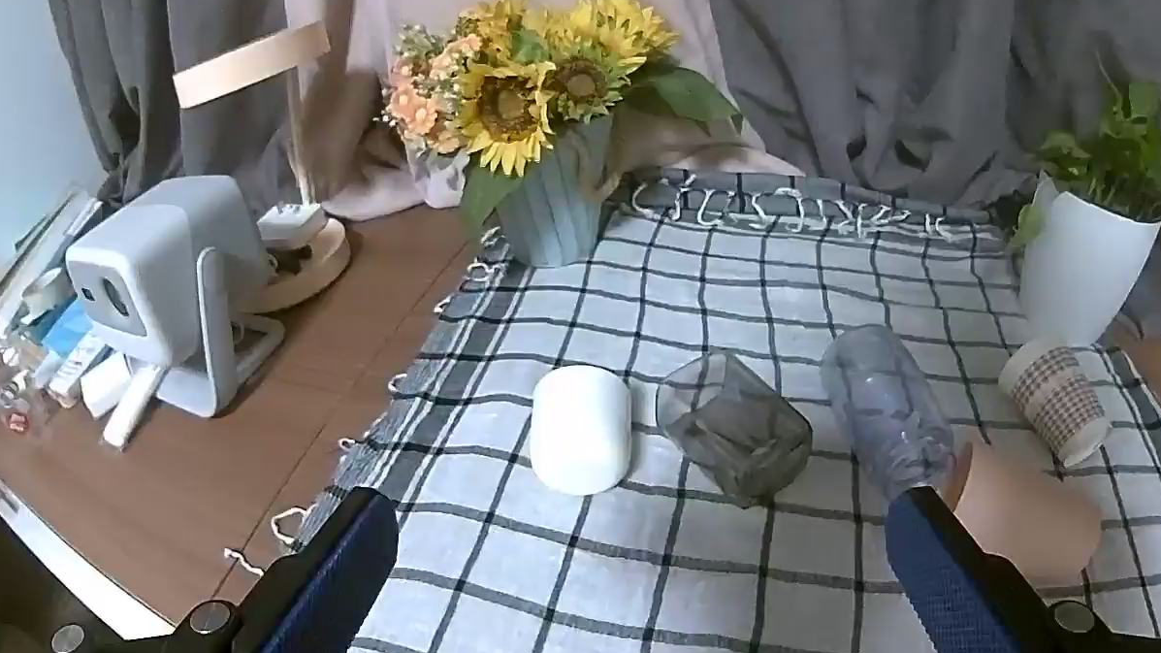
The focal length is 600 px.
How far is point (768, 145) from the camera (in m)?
0.708
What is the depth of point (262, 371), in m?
0.495
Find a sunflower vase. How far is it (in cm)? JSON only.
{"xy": [550, 217], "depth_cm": 57.8}
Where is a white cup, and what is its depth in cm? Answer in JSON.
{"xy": [578, 426], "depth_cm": 36.2}
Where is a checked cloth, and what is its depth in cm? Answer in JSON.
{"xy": [648, 593], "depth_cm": 32.5}
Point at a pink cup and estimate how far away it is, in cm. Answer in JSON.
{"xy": [1027, 519], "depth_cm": 28.3}
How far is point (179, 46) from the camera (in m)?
0.585
